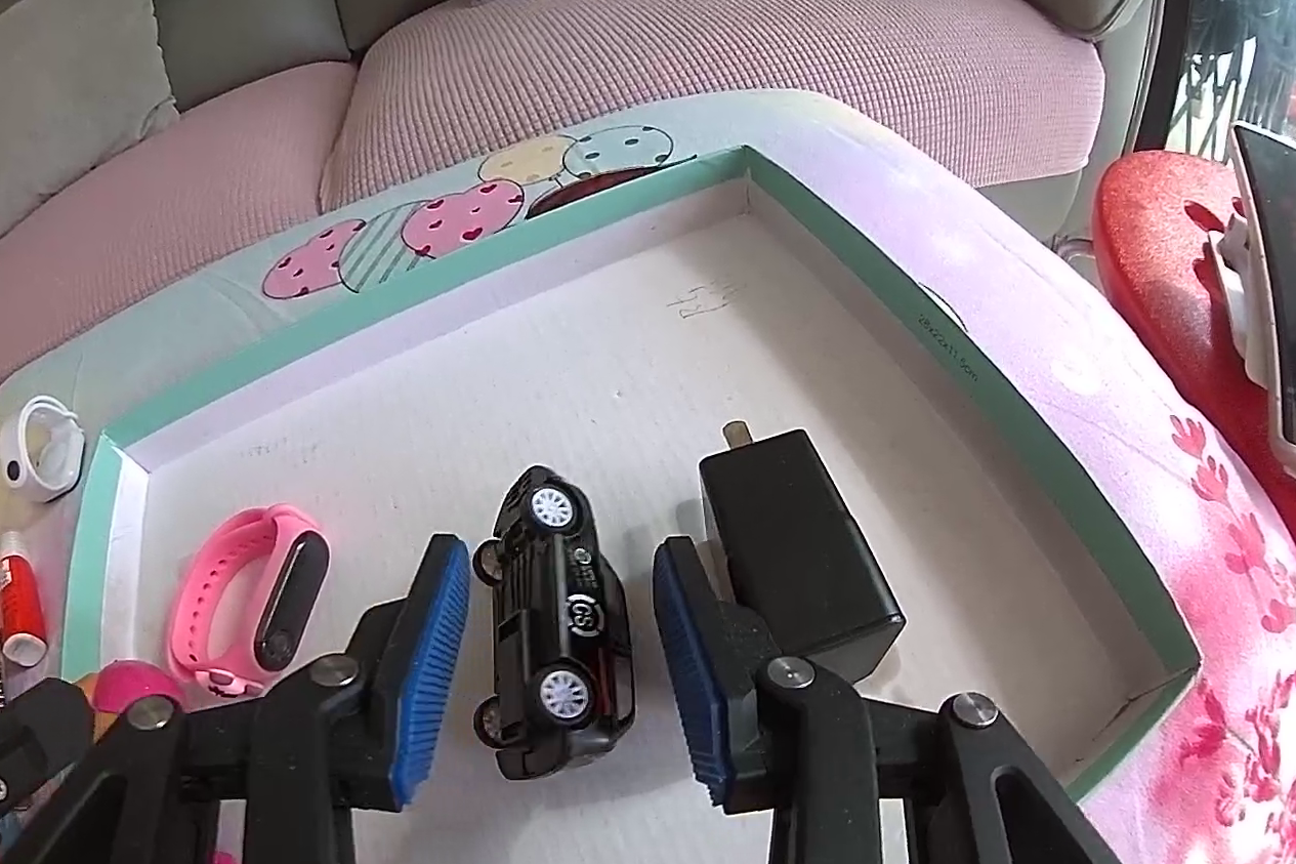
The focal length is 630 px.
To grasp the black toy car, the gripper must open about 2.9cm.
